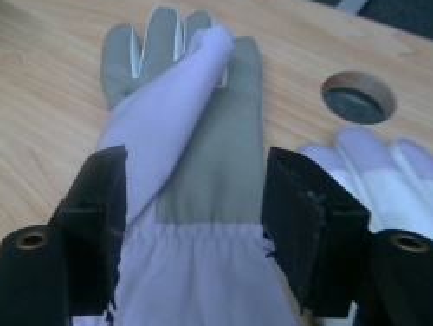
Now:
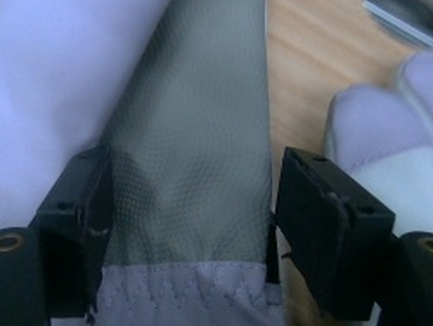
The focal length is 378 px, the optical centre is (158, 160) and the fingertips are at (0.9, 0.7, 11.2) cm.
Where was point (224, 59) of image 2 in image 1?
[238, 134]
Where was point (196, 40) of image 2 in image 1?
[221, 124]
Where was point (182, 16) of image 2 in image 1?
[214, 114]
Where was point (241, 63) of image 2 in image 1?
[246, 132]
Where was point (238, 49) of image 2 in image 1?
[245, 125]
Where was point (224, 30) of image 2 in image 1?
[237, 117]
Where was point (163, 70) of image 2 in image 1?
[206, 140]
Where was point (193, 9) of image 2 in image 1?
[220, 110]
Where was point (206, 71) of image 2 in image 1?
[229, 140]
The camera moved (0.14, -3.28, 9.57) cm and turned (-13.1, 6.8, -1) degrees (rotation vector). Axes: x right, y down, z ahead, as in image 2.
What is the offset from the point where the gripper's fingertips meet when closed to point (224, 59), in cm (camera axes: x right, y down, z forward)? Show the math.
Same point in image 1: (238, 134)
Lens distortion: small
With the camera's turn undone = (238, 134) rotated by (13.1, -6.8, 1) degrees = (195, 46)
Parallax in x = 195 − 224 = -29 px
Pixels from centre = 195 − 158 = 37 px
Depth = (focal length × move right − pixels from centre × move ahead) / parallax = (378 × 0.14 − 37 × 9.57) / (-29) = (52.92 − 354.09) / (-29) = -301.17 / (-29) = 10.4 cm
Right of the camera = (x − centre x) × depth / focal length = (224 − 158) × 10.4 / 378 = 1.8 cm
Down from the camera = (y − centre y) × depth / focal length = (59 − 160) × 10.4 / 378 = -2.8 cm
From the fingertips = (right, down, depth) − fingertips = (1.8, -2.8, 10.4) − (0.9, 0.7, 11.2) = (0.9, -3.5, -0.8) cm
Between the fingers? no
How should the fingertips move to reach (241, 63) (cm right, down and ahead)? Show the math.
Same point in image 1: (246, 132)
Lens distortion: small
With the camera's turn undone = (246, 132) rotated by (13.1, -6.8, 1) degrees = (204, 45)
Parallax in x = 204 − 241 = -37 px
Pixels from centre = 204 − 158 = 46 px
Depth = (focal length × move right − pixels from centre × move ahead) / parallax = (378 × 0.14 − 46 × 9.57) / (-37) = (52.92 − 440.22) / (-37) = -387.3 / (-37) = 10.5 cm
Right of the camera = (x − centre x) × depth / focal length = (241 − 158) × 10.5 / 378 = 2.3 cm
Down from the camera = (y − centre y) × depth / focal length = (63 − 160) × 10.5 / 378 = -2.7 cm
From the fingertips = (right, down, depth) − fingertips = (2.3, -2.7, 10.5) − (0.9, 0.7, 11.2) = (1.4, -3.4, -0.7) cm
Between the fingers? no
